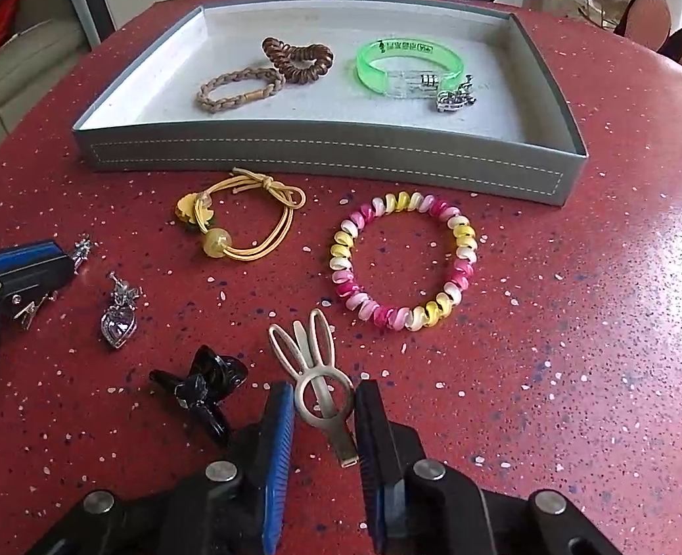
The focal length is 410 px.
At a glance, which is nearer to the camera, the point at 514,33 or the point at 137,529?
the point at 137,529

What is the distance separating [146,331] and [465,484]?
0.482 feet

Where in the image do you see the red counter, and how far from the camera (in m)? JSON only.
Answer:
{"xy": [628, 370], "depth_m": 0.145}

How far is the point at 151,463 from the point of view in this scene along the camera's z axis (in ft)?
0.432

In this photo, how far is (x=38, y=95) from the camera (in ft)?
2.555

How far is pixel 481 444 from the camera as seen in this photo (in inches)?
5.28

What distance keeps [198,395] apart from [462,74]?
0.250 meters

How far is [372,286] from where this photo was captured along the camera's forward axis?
173 mm

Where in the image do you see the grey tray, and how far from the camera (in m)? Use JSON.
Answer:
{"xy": [332, 160], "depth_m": 0.200}

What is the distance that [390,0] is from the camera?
11.58 inches

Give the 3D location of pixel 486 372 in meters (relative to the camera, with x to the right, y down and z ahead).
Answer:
(0.058, 0.037, 0.149)

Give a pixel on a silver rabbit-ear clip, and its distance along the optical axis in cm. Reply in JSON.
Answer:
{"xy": [316, 377], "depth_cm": 12.8}

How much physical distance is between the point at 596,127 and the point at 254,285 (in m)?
0.265

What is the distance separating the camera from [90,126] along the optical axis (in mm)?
212

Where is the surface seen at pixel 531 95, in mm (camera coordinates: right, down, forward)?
(134, -127, 239)

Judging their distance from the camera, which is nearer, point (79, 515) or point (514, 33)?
point (79, 515)

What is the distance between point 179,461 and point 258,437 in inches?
2.81

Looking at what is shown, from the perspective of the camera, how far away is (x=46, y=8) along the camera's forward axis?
0.822 m

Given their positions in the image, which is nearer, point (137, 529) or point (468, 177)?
point (137, 529)

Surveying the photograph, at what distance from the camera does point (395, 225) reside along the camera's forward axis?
0.628 ft
